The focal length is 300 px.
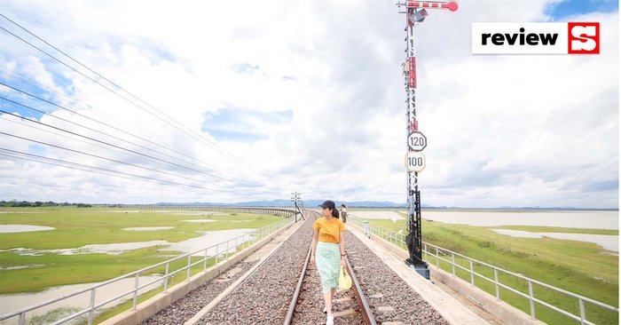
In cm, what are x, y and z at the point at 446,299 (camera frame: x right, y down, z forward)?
(350, 352, 777)

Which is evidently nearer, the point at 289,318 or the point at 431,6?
the point at 289,318

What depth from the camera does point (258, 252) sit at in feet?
57.5

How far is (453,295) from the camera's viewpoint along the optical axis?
31.6 feet

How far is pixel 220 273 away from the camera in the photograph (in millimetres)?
11781

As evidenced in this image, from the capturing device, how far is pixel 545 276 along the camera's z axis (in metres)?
21.3

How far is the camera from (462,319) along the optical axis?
626 centimetres

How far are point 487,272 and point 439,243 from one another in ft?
34.7

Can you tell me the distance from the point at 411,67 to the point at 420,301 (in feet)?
31.8

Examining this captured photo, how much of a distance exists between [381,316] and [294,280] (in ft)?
13.7

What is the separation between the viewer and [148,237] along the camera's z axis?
3847 centimetres

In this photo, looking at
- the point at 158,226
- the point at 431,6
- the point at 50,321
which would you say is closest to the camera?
the point at 50,321

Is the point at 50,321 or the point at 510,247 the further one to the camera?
the point at 510,247

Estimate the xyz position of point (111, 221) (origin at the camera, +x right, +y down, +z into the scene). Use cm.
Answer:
(-4525, 1340, 6869)

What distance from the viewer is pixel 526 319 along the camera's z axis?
19.9ft

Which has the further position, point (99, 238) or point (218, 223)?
point (218, 223)

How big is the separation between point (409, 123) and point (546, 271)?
19862 mm

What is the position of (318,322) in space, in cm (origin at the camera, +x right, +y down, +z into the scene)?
(17, 328, 619)

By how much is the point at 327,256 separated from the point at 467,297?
591 cm

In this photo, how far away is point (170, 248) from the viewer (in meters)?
29.0

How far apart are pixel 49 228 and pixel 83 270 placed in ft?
139

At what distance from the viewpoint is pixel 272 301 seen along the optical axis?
788cm

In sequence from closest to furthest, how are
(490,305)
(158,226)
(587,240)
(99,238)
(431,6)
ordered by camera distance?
(490,305), (431,6), (99,238), (587,240), (158,226)
